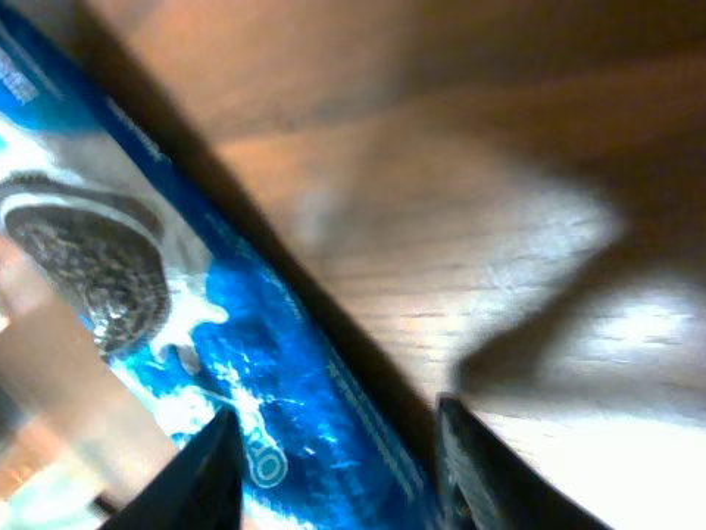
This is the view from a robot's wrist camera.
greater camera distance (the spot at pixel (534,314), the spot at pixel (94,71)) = the spot at pixel (94,71)
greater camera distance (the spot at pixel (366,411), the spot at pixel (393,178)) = the spot at pixel (366,411)
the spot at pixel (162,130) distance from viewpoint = 9.7 cm
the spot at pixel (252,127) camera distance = 8.3 cm
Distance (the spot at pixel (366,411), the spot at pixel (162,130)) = 7.3 cm
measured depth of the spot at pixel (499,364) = 8.4 cm
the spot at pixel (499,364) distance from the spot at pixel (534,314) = 1.4 cm
